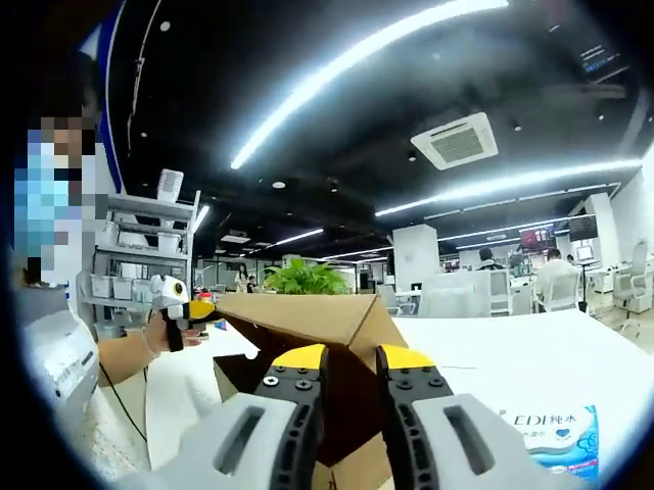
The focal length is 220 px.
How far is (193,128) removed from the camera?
5.941 ft

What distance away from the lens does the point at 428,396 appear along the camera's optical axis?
5.9 centimetres

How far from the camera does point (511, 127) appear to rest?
1756 mm

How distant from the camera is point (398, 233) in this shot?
5.426m

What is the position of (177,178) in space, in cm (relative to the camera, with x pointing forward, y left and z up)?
(190.3, 202.5, 85.8)

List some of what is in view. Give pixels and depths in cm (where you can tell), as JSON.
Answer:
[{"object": "blue-printed packet", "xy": [557, 429]}, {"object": "bench", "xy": [511, 357], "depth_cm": 35.0}]

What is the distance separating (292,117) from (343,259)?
4.029m

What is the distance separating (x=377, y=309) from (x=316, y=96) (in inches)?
89.17

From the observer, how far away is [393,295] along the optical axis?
3.237 m

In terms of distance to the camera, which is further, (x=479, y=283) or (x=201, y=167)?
(x=201, y=167)

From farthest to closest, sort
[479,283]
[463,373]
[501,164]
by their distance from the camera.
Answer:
[501,164]
[479,283]
[463,373]

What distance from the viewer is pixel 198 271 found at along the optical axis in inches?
194.34

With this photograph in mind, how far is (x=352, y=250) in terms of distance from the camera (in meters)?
5.492

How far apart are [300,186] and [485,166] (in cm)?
311.4

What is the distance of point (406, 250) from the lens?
530.0 centimetres

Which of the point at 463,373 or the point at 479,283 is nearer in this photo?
the point at 463,373

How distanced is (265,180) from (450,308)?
322.2cm

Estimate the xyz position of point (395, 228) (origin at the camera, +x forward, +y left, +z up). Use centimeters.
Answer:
(543.9, -131.4, 54.0)
